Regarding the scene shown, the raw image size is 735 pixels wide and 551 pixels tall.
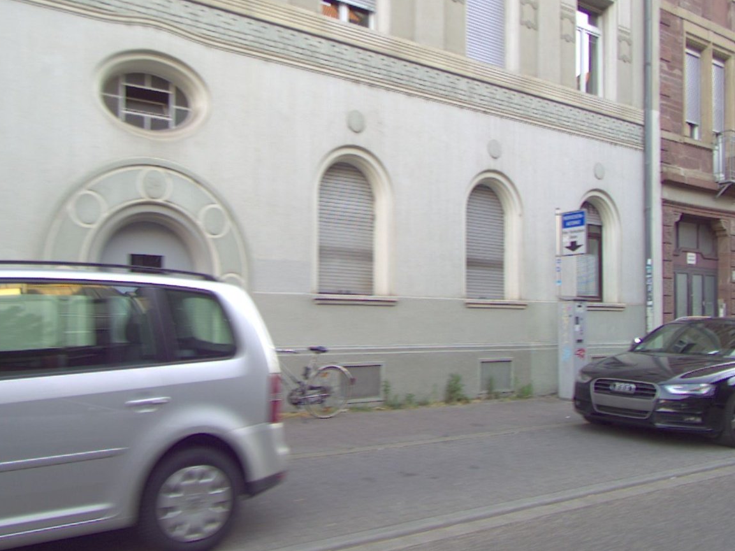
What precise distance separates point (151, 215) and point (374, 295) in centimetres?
348

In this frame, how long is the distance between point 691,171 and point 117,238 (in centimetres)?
1263

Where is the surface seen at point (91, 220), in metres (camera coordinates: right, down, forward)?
(-3.22, -0.62, 6.98)

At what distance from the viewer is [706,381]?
738 centimetres

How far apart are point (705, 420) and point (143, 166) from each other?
694 cm

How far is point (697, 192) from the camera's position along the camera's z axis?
596 inches

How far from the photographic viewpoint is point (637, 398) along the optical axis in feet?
24.2

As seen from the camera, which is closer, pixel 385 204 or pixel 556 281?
pixel 385 204

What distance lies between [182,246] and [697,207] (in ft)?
39.2

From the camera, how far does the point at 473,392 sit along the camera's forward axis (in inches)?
414

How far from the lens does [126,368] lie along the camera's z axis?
3324mm

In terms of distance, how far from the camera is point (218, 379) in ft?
12.0

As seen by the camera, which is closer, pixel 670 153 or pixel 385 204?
pixel 385 204

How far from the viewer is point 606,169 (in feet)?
43.5

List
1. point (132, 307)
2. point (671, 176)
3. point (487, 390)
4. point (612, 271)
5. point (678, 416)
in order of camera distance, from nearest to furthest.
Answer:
1. point (132, 307)
2. point (678, 416)
3. point (487, 390)
4. point (612, 271)
5. point (671, 176)

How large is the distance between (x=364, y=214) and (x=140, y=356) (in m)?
6.70

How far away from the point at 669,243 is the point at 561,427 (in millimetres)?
8549

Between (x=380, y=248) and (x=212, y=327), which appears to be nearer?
(x=212, y=327)

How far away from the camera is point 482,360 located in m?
10.8

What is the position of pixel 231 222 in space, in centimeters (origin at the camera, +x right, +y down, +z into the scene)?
(-179, -67, 808)

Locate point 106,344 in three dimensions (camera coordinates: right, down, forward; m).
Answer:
(-1.43, 0.36, 3.27)

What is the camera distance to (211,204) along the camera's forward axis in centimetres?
792

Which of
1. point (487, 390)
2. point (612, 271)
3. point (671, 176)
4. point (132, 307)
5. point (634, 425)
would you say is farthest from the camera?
point (671, 176)
